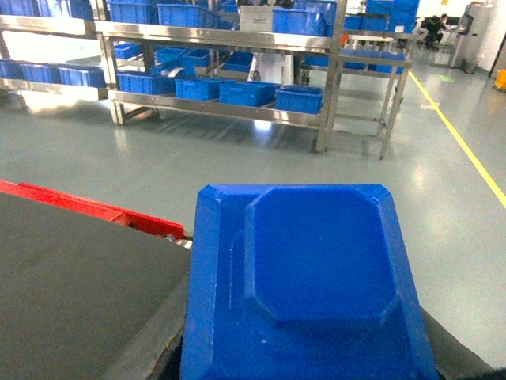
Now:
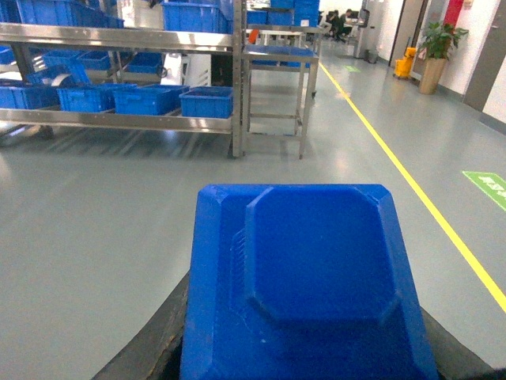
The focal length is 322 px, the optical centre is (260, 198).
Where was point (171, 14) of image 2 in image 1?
[279, 18]
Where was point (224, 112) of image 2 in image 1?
[314, 109]
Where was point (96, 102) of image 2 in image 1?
[204, 92]
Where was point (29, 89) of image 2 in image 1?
[154, 78]
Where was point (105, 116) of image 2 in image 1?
[210, 105]
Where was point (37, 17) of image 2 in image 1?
[171, 19]
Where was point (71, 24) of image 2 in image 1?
[196, 25]
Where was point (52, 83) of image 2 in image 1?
[169, 75]
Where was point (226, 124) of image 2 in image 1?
[314, 120]
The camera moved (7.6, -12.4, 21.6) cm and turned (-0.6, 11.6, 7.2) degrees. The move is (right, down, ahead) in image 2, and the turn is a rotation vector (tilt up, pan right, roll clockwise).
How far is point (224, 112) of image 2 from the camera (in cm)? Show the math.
Same point in image 1: (314, 109)
Lens distortion: small
Corrected for the turn = (314, 109) rotated by (0.6, -11.6, -7.2) degrees = (237, 104)
Parallax in x = 237 − 224 = 13 px
Pixels from centre = 237 − 260 = -23 px
Depth = (focal length × move right − pixels from centre × move ahead) ÷ parallax = (322 × 7.6 − (-23) × 21.6) ÷ 13 = (2447.2 − (-496.8)) ÷ 13 = 2944 ÷ 13 = 226.5 cm
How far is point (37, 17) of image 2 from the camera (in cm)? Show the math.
Same point in image 1: (171, 19)
Lens distortion: small
Corrected for the turn = (171, 19) rotated by (0.6, -11.6, -7.2) degrees = (70, 16)
Parallax in x = 70 − 37 = 33 px
Pixels from centre = 70 − 260 = -190 px
Depth = (focal length × move right − pixels from centre × move ahead) ÷ parallax = (322 × 7.6 − (-190) × 21.6) ÷ 33 = (2447.2 − (-4104)) ÷ 33 = 6551.2 ÷ 33 = 198.5 cm
